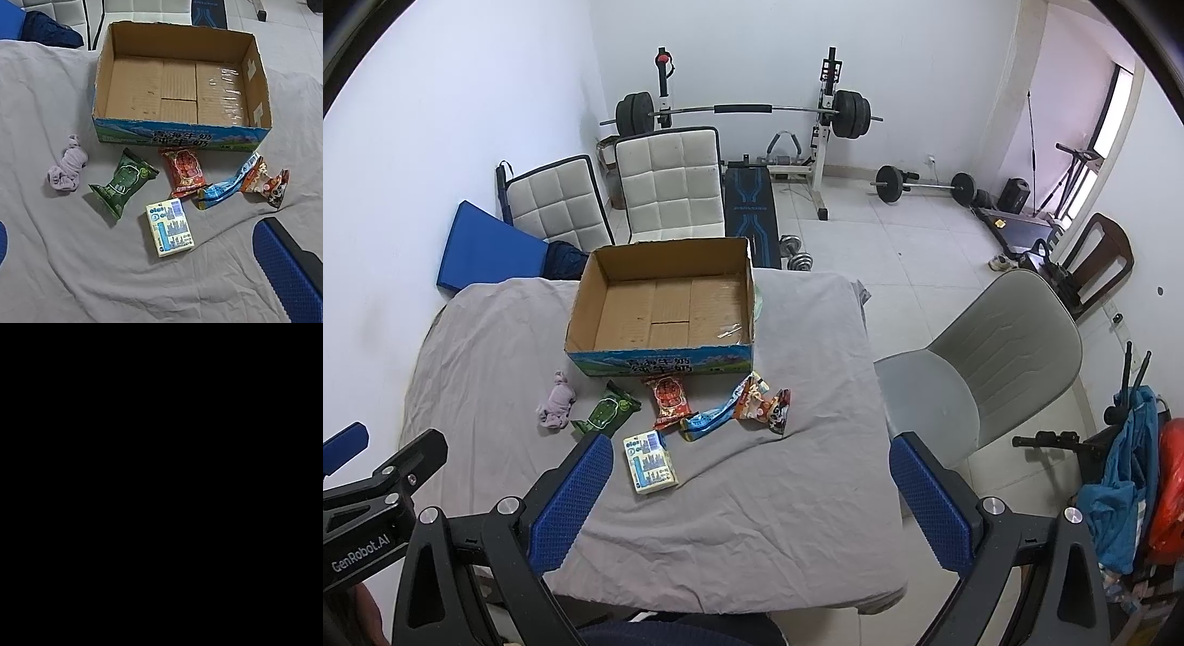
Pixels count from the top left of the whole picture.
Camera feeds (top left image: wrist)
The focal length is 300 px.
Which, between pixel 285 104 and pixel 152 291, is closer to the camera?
pixel 152 291

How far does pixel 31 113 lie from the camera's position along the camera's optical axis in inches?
24.48

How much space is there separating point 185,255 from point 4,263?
0.336 metres

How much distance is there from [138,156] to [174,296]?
28.2 cm

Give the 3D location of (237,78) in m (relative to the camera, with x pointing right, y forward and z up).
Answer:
(0.190, 0.699, 0.199)

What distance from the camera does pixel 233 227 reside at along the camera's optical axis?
21.92 inches

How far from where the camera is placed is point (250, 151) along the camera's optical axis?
625 millimetres

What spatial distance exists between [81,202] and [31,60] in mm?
397

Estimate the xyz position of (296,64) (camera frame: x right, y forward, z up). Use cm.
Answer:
(89.5, 174.2, 60.7)

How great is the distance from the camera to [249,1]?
1.988 metres

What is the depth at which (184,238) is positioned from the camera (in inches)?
19.87

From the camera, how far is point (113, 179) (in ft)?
1.770

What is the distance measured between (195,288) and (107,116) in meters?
0.394

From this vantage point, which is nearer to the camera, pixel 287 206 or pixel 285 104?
pixel 287 206

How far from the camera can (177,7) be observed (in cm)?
121.0

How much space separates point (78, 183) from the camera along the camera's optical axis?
1.838 feet
